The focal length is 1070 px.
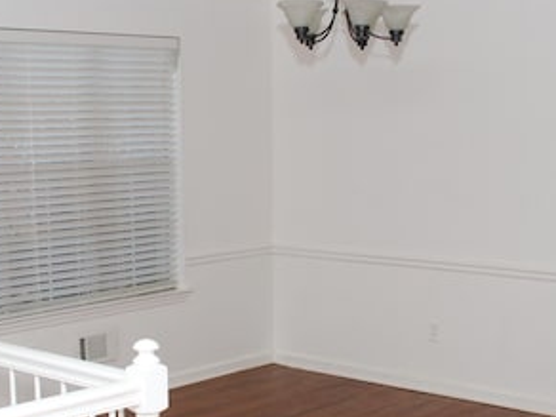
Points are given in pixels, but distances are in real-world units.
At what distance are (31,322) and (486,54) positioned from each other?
2.92 m

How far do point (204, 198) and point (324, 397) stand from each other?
1439 millimetres

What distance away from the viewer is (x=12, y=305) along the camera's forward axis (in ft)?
18.4

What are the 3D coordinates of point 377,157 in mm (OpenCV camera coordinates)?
(606, -311, 6585)

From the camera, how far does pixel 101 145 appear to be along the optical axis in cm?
607

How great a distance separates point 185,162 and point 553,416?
2.58 metres

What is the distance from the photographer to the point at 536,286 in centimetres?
599

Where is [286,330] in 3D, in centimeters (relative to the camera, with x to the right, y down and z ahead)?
(6, 82, 718)

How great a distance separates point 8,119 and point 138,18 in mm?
1069

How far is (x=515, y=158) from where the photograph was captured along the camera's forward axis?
603 centimetres

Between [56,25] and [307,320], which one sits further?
[307,320]

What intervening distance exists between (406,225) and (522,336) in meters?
0.96

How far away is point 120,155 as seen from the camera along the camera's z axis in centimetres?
617

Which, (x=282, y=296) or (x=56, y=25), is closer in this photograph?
(x=56, y=25)

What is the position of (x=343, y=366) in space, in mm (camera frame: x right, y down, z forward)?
(419, 1011, 6824)

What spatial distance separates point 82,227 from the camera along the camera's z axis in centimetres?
599

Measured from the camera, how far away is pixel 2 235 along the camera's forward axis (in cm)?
555

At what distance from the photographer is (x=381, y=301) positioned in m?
6.63

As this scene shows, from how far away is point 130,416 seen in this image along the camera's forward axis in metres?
5.72

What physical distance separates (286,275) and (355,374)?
834 millimetres
